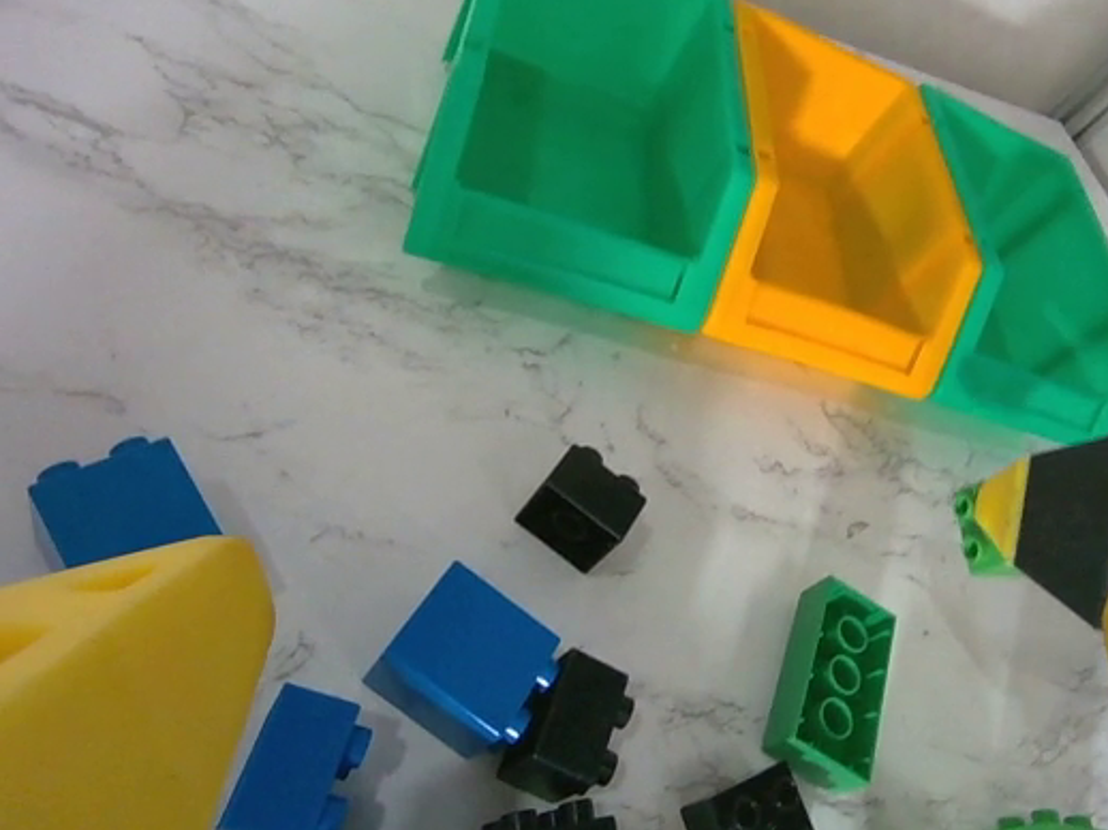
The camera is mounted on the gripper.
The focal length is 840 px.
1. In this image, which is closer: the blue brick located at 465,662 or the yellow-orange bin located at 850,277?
The blue brick.
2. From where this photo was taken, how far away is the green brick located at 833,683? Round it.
~28 cm.
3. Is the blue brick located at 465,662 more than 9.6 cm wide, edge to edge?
No.
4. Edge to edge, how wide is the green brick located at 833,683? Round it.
~4 cm.
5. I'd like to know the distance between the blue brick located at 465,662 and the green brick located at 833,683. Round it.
~13 cm.
